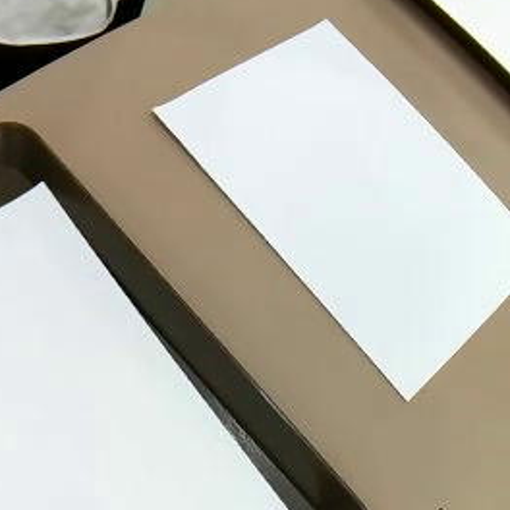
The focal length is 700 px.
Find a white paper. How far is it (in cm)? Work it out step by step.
Location: (360, 196)
Opposite edges: (245, 63), (476, 327)
Span in the image = sqrt((476 - 245)**2 + (327 - 63)**2) = 351 px
Physical span ~ 29.3 cm
Distance from the camera = focal length * physical span / span in the image = 700 * 29.3 / 351 = 58.4 cm
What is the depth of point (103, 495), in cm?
41.8
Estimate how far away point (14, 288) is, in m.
0.447
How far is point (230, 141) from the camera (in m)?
0.534
